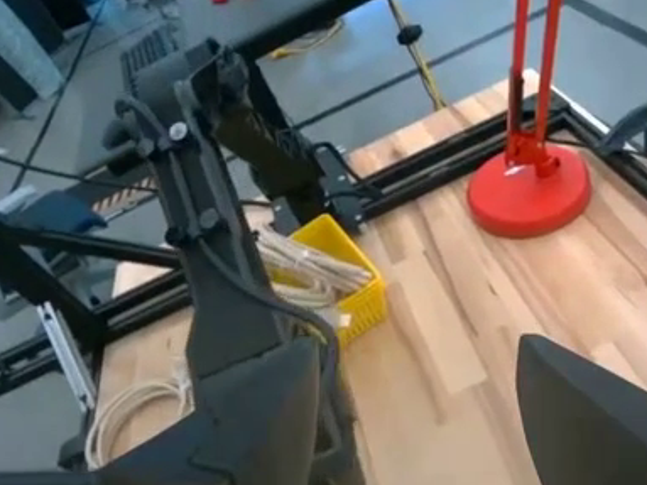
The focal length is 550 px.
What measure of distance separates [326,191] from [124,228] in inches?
85.94

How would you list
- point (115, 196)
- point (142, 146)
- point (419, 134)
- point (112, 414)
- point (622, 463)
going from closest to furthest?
1. point (622, 463)
2. point (142, 146)
3. point (112, 414)
4. point (419, 134)
5. point (115, 196)

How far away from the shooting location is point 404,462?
19.51 inches

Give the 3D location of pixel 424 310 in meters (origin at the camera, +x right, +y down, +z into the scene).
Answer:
(0.116, 0.077, 0.613)

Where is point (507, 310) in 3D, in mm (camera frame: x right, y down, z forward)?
(196, 72, 564)

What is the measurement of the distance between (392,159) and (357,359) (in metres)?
0.359

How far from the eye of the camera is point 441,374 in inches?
21.46

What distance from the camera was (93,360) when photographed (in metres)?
0.794

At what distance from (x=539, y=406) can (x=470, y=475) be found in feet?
1.375

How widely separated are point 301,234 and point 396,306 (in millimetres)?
152

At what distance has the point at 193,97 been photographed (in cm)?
36.4

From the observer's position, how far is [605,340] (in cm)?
49.5

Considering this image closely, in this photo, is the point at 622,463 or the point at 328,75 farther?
the point at 328,75

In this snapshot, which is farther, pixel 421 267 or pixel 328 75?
pixel 328 75

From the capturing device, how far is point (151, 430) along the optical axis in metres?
0.659

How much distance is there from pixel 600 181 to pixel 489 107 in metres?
0.254

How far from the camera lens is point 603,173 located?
0.644 metres

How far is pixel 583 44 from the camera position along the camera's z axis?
2.382 metres

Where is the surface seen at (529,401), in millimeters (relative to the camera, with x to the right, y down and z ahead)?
(37, 29, 95)

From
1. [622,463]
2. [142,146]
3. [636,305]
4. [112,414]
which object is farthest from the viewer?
[112,414]

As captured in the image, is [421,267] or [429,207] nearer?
[421,267]

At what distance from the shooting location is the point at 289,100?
3190 millimetres

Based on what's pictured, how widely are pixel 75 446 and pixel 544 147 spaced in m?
0.665
